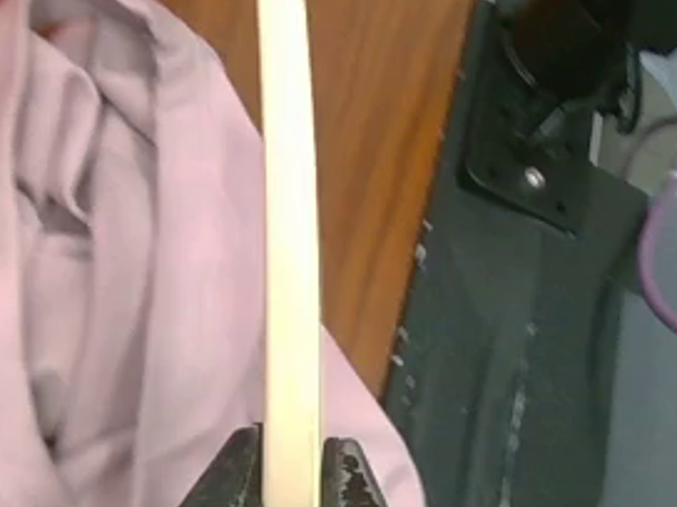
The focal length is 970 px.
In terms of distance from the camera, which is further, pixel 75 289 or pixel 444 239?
pixel 444 239

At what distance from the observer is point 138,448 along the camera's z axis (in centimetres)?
30.0

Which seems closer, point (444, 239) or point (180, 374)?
point (180, 374)

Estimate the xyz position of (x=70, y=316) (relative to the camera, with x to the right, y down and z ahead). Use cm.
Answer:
(-8.9, 2.1, 32.3)

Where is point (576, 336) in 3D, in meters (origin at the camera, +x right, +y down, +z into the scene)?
(0.113, 0.040, 0.458)

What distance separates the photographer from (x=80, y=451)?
0.305 m

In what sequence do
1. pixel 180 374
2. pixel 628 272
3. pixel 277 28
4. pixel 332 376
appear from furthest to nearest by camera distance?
pixel 628 272 > pixel 332 376 > pixel 180 374 > pixel 277 28

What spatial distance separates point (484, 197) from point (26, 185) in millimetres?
219

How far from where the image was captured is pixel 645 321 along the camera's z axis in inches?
19.00

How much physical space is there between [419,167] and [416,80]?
0.172 ft

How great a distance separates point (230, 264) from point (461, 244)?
0.149 m

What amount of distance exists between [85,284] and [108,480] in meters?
0.068

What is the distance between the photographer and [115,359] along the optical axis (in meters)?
0.316

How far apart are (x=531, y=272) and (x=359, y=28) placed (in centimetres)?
14.9

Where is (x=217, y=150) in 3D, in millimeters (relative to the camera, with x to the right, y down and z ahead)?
(-46, -39, 377)

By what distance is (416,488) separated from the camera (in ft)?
1.201

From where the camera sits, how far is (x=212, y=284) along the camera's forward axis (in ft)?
1.096

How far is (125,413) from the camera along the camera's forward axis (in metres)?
0.314

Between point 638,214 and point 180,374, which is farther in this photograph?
point 638,214

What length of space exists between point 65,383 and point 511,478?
0.641 feet

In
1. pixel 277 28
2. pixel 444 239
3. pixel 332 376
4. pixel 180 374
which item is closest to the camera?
pixel 277 28

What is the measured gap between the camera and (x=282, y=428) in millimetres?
116

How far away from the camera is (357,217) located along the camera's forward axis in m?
0.438
